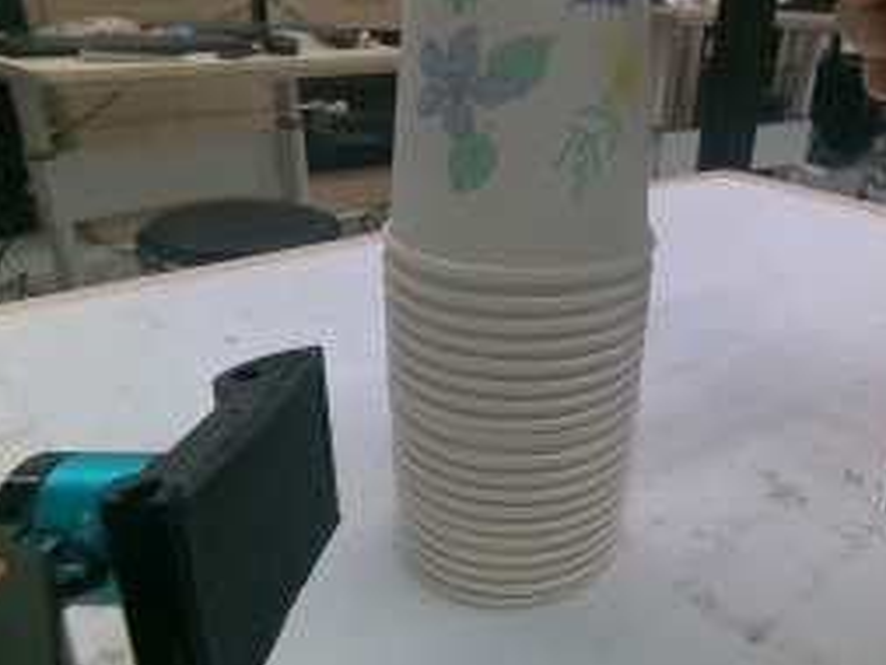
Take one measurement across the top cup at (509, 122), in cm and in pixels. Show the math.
True size ≈ 5.7 cm
Opposite edges: (397, 122), (646, 122)
Size in the image = 646 - 397 = 249 px
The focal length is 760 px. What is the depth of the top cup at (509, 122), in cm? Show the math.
Distance = focal length × true size / size in the image = 760 × 5.7 / 249 = 17.4 cm
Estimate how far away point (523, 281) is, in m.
0.174
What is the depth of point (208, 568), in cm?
7.1
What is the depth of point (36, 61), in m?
1.248
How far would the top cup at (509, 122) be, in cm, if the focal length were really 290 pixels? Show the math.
Distance = focal length × true size / size in the image = 290 × 5.7 / 249 = 6.6 cm
